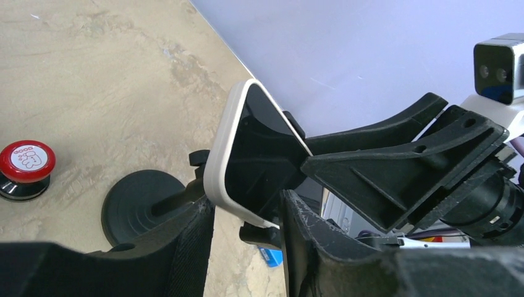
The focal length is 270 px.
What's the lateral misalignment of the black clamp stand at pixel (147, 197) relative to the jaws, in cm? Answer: Left 14.0 centimeters.
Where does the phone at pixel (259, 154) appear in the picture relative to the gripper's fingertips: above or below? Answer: Above.
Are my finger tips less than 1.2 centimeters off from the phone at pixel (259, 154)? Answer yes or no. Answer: No.
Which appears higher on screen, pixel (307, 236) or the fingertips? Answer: The fingertips.
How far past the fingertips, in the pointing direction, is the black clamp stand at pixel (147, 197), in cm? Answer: About 9.9 centimeters.
